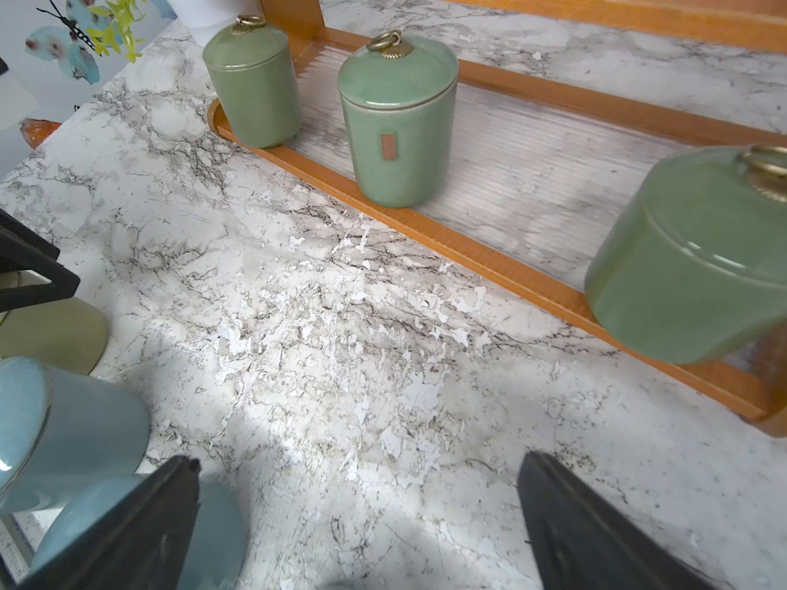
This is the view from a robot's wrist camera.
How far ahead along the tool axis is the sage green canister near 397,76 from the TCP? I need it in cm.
18
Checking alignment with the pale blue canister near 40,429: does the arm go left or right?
left
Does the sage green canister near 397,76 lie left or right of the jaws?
right
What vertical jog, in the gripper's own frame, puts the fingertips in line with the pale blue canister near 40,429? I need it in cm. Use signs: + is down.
6
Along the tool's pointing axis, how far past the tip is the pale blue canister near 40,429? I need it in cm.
7
